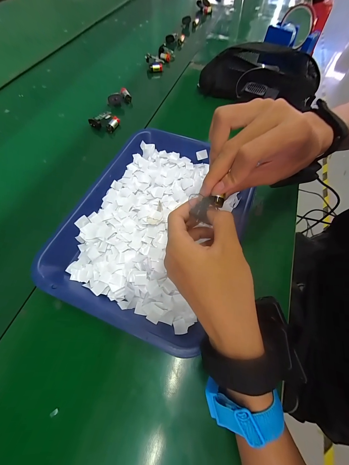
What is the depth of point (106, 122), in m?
0.413
